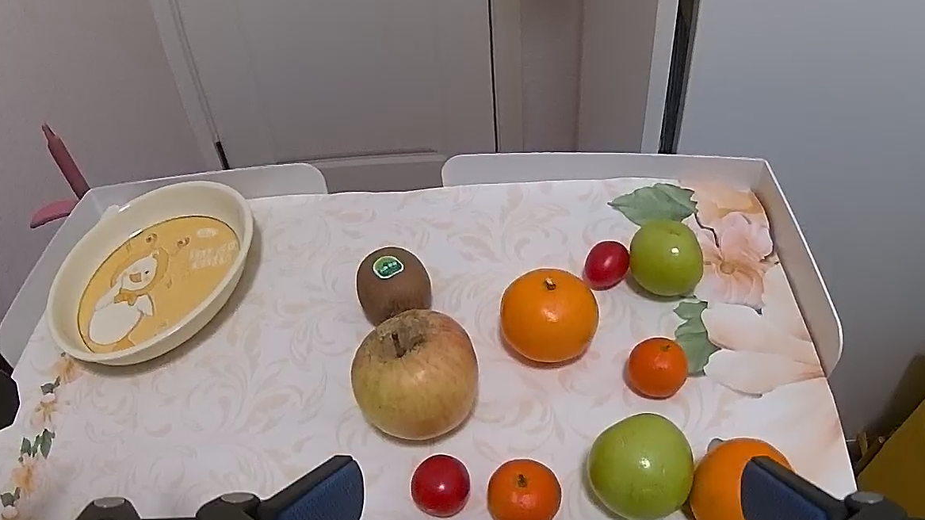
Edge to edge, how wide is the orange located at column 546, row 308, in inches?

About 2.3 inches.

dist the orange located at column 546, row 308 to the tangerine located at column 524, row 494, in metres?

I get 0.113 metres.

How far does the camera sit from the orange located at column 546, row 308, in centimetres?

35.0 centimetres or so.

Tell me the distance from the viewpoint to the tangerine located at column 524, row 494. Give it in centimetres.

The tangerine located at column 524, row 494 sits about 29.0 centimetres away.

